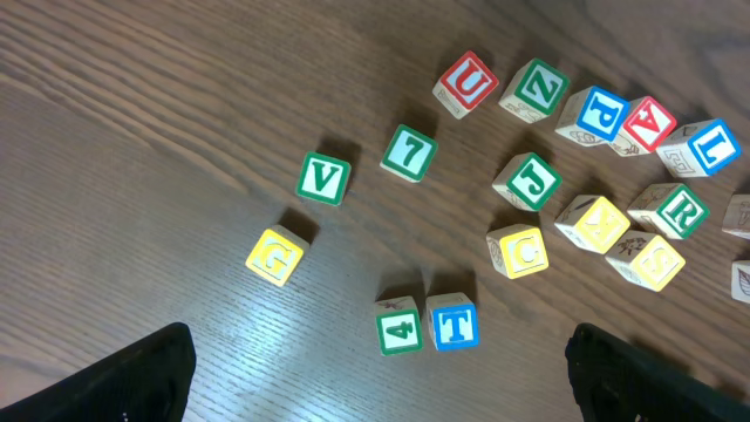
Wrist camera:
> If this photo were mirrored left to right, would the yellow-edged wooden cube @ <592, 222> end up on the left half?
Yes.
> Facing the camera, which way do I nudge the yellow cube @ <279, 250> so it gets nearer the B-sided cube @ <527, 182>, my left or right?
Left.
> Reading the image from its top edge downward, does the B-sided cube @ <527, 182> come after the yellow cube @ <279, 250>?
No.
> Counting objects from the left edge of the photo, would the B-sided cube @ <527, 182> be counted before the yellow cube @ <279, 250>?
No.
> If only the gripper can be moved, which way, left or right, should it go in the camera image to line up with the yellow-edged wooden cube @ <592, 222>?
Right.
